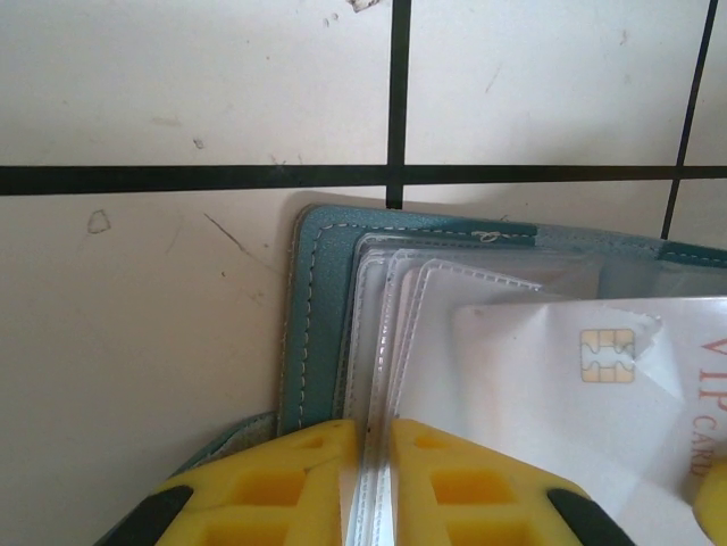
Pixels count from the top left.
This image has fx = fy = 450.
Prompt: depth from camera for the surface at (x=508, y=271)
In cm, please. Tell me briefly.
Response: The surface at (x=508, y=271) is at a depth of 9.5cm.

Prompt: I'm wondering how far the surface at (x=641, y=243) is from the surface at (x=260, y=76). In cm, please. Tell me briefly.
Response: A straight line from the surface at (x=260, y=76) to the surface at (x=641, y=243) would be 9.9cm long.

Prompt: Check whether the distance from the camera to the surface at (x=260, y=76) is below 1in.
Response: nope

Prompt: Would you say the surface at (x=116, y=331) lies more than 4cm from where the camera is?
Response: yep

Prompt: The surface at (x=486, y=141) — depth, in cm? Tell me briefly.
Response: Seen from the camera, the surface at (x=486, y=141) lies at a depth of 9.7cm.

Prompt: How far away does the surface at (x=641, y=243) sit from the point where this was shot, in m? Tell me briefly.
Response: The depth of the surface at (x=641, y=243) is 0.113m.

